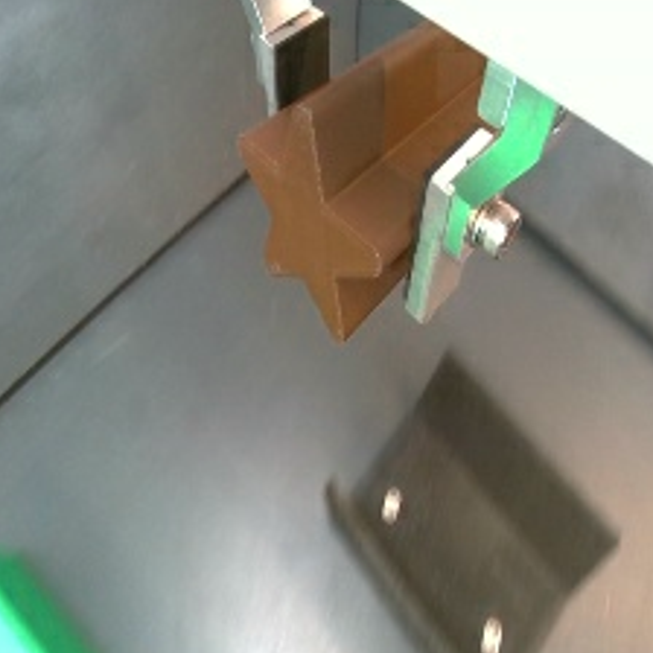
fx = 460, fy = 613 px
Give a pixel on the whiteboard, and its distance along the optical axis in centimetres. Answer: No whiteboard visible.
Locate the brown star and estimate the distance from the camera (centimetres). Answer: (339,193), 11.7 cm
